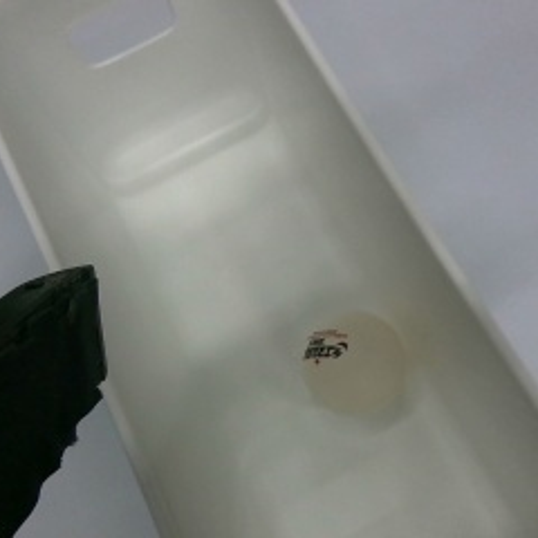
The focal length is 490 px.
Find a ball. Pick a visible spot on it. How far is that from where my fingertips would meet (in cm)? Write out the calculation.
Where the fingertips would meet: pixel (337, 301), depth ≈ 11.4 cm
Ball: pixel (353, 362), depth ≈ 20.9 cm
Forward = object depth − fingertip depth = 20.9 − 11.4 = 9.5 cm
Right of the fingertips ≈ 1.5 cm
Down from the fingertips ≈ 3.2 cm
Total distance = √(forward² + right² + down²) = √(9.5² + 1.5² + 3.2²) = 10.1 cm
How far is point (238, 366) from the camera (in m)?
0.213
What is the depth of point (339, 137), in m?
0.152
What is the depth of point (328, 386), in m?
0.207
